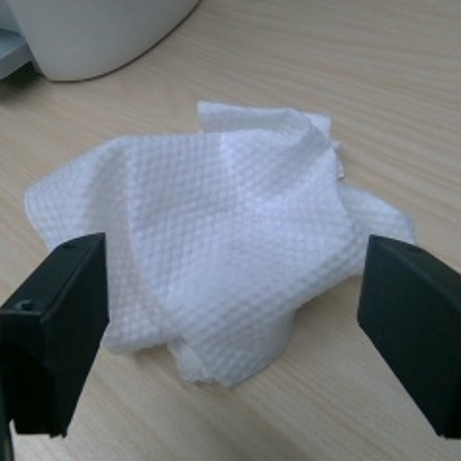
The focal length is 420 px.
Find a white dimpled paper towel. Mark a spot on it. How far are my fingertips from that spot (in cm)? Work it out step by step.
Where the fingertips would meet: pixel (226, 254), depth ≈ 11.2 cm
White dimpled paper towel: pixel (231, 219), depth ≈ 15.6 cm
Ahead = object depth − fingertip depth = 15.6 − 11.2 = 4.4 cm
Right of the fingertips ≈ 0.5 cm
Down from the fingertips ≈ -1.0 cm
Straight-line distance = √(ahead² + right² + down²) = √(4.4² + 0.5² + (-1.0)²) = 4.5 cm
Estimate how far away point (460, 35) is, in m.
0.260
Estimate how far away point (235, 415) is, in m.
0.139
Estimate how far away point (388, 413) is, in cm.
13.4
